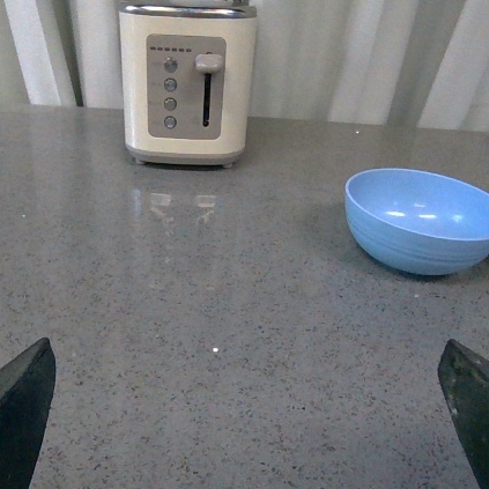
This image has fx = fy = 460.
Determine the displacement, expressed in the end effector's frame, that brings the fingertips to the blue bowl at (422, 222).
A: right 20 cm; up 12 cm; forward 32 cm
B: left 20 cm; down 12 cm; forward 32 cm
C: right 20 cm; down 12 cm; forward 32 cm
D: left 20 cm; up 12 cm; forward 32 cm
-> C
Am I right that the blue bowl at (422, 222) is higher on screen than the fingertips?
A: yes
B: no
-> A
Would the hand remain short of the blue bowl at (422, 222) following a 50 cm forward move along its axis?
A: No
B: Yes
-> A
